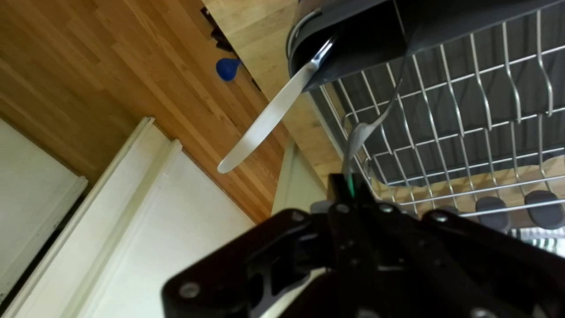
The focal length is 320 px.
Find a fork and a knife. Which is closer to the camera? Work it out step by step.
Fork: at (361, 131), depth ≈ 18.4 cm
Knife: at (269, 115), depth ≈ 30.1 cm
Comparison: 18.4 < 30.1
Answer: fork
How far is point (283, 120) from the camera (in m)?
0.538
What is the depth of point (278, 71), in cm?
47.4
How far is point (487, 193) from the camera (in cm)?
48.9
